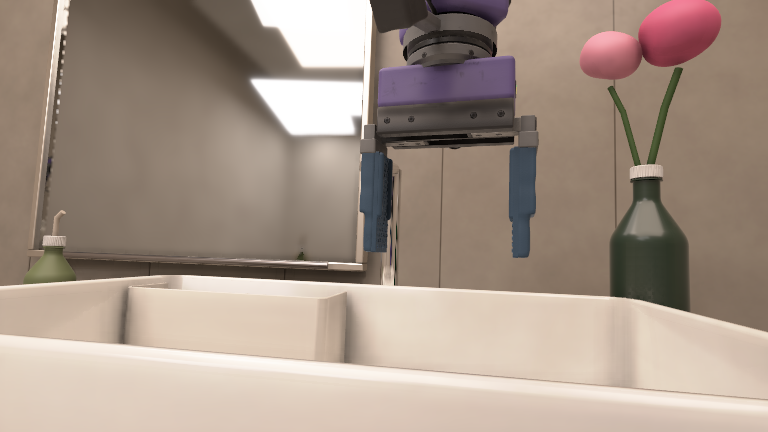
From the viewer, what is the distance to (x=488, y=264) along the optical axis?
44.72 inches

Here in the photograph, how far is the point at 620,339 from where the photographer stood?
0.488 m

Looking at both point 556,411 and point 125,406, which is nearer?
point 556,411

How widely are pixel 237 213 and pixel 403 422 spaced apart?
117.4 centimetres

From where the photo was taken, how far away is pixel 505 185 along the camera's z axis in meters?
1.147

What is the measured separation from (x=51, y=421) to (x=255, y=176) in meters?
1.107

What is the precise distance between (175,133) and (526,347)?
120.8 centimetres

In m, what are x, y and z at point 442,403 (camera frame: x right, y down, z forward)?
(0.021, 0.066, 0.148)

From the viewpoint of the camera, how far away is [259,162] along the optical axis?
1.239 metres

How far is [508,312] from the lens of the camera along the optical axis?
1.692ft

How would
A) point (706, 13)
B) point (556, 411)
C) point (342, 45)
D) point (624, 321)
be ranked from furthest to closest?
point (342, 45) > point (706, 13) > point (624, 321) > point (556, 411)

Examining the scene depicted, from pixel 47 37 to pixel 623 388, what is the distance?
194.9 cm

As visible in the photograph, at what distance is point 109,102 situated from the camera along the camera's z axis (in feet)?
4.435

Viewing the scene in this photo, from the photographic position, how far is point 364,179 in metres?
0.314

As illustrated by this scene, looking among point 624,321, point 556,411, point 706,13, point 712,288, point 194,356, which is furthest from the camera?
point 712,288

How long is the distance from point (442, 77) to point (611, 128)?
1001 millimetres

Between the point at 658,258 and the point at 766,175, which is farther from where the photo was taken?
the point at 766,175

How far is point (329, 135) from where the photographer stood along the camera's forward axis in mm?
1208

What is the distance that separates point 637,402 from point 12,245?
1848 mm

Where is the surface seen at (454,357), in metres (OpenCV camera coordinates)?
(0.087, 0.175, 0.522)

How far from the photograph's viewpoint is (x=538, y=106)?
1.150 m

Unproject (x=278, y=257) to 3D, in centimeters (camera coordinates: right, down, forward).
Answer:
(-30.1, 11.8, 120.2)

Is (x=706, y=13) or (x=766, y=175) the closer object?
(x=706, y=13)
